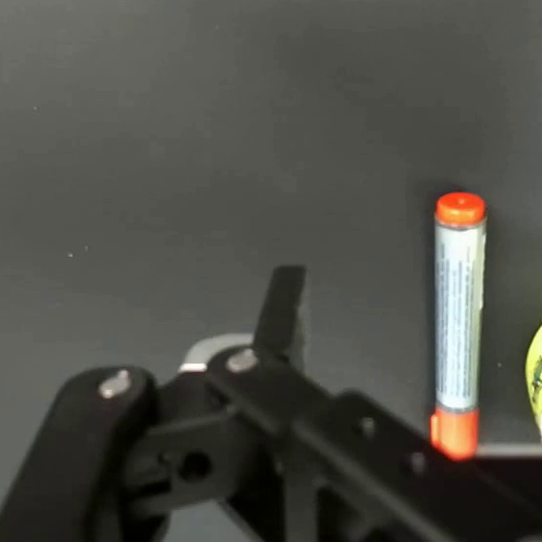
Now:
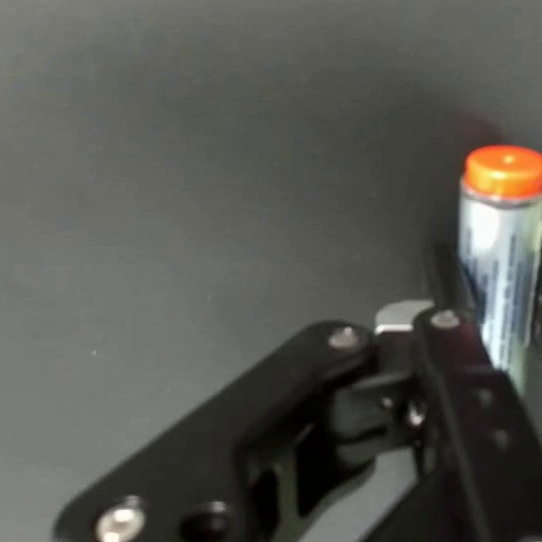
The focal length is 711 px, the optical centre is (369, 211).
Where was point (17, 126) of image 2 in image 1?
[166, 187]
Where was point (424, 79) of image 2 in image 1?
[402, 159]
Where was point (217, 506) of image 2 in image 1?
on the gripper
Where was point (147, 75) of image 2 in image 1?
[241, 158]
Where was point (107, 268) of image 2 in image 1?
[214, 269]
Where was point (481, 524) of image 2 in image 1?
on the gripper
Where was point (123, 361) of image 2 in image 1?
[221, 326]
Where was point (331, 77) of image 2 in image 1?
[347, 158]
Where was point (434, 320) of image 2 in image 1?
on the gripper
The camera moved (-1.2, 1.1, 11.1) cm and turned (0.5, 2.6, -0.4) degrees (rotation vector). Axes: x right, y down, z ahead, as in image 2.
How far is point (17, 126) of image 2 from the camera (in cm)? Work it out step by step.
In image 1: (166, 187)
Lens distortion: small
Corrected for the turn = (166, 187) rotated by (-0.5, -2.6, 0.4) degrees = (131, 191)
Disparity in x = 131 - 17 = 114 px
Pixels from centre = 131 - 369 = -238 px
Depth = (focal length · move right - pixels from centre · move ahead) / disparity = (711 · (-1.2) - (-238) · 11.1) / 114 = (-853.2 - (-2641.8)) / 114 = 1788.6 / 114 = 15.7 cm
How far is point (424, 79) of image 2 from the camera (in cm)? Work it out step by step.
In image 1: (402, 159)
Lens distortion: small
Corrected for the turn = (402, 159) rotated by (-0.5, -2.6, 0.4) degrees = (370, 165)
Disparity in y = 165 - 79 = 86 px
Pixels from centre = 165 - 211 = -46 px
Depth = (focal length · move down - pixels from centre · move ahead) / disparity = (711 · 1.1 - (-46) · 11.1) / 86 = (782.1 - (-510.6)) / 86 = 1292.7 / 86 = 15.0 cm
